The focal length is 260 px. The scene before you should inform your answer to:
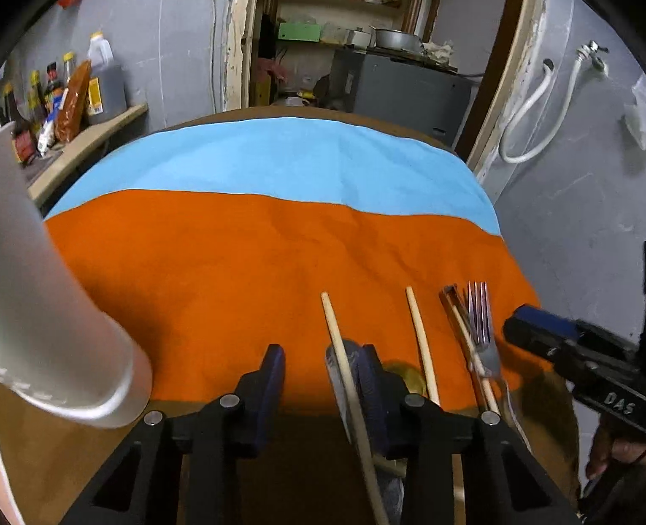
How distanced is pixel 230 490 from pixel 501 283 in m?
0.223

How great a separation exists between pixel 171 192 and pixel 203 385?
15.0 centimetres

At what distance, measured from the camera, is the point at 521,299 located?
0.569ft

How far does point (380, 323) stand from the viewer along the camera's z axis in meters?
0.140

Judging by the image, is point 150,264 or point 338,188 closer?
point 150,264

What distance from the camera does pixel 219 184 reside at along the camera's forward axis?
19.3 centimetres

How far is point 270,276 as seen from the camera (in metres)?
0.148

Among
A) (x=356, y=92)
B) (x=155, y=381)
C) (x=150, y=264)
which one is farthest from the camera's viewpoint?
(x=356, y=92)

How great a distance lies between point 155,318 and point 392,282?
0.471 feet

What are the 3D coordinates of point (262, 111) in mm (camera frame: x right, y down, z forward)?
(-78, -201, 296)

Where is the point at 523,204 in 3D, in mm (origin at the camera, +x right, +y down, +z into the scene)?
(607, -192, 607)

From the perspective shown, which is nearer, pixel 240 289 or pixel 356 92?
pixel 240 289

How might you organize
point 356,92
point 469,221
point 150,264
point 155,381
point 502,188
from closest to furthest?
1. point 155,381
2. point 150,264
3. point 469,221
4. point 502,188
5. point 356,92

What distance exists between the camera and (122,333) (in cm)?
9.6

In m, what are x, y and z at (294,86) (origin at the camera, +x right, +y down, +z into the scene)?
(-0.183, -1.162, 1.413)

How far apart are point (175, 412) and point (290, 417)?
5.6 cm

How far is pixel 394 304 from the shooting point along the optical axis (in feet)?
0.492

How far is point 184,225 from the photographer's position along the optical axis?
0.160 m

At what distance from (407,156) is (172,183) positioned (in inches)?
9.45

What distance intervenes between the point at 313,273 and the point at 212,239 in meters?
0.070

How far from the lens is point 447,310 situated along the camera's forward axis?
0.504ft

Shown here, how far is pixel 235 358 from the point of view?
0.115m

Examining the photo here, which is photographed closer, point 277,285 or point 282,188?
point 277,285
